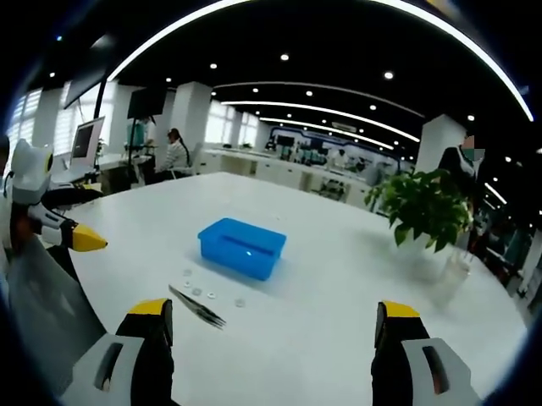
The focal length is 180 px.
Check which of pixel (x=351, y=181) and pixel (x=242, y=116) is farther from the camera. pixel (x=242, y=116)
Point to a person. If it isn't there, say 'skip'. (x=176, y=152)
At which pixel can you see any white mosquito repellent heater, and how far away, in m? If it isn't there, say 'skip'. skip
Pixel (x=276, y=131) is less than 2 meters from camera, true? True or false? false
